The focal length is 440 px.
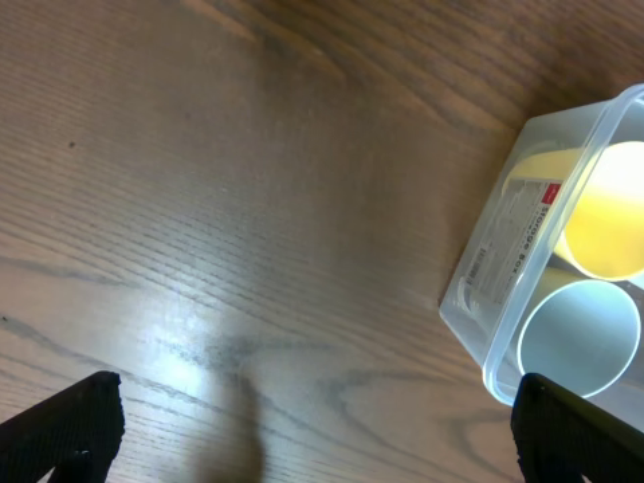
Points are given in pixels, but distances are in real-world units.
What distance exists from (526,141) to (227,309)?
24.0 cm

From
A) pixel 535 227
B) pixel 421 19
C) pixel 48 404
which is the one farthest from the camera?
pixel 421 19

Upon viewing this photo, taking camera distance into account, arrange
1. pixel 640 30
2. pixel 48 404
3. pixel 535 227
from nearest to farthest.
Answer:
pixel 48 404, pixel 535 227, pixel 640 30

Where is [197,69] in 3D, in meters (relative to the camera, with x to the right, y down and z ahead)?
(-0.079, -0.110, 0.275)

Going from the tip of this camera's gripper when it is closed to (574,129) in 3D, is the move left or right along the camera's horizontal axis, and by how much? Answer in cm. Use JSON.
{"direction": "right", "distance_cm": 14.7}

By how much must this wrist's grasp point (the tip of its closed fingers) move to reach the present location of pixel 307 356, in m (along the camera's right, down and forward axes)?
(-0.008, 0.053, 0.234)

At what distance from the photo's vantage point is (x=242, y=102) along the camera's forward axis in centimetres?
28.4

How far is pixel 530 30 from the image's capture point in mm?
299

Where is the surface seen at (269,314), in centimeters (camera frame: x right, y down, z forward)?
(-3.9, 5.3, 31.8)

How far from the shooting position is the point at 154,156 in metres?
0.283

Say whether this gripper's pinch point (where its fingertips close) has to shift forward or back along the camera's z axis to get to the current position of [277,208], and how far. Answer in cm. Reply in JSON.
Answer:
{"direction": "forward", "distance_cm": 20.7}

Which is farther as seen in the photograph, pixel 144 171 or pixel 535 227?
pixel 144 171

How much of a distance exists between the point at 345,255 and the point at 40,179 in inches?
8.23

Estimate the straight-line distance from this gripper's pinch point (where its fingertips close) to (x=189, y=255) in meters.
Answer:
0.225

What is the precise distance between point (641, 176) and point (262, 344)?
0.260 meters

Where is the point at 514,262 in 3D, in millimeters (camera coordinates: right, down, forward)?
(109, 12, 248)

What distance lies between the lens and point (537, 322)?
11.98 inches

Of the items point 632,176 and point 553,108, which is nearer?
point 632,176

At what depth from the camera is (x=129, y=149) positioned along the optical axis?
0.280 metres

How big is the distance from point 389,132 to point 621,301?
174 mm

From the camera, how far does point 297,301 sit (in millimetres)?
319

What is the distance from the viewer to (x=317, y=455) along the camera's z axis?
35.0cm

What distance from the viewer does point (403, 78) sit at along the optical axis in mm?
295

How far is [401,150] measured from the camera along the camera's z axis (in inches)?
12.01

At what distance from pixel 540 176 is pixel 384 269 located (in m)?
0.120

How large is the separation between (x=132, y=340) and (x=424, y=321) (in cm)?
21.7
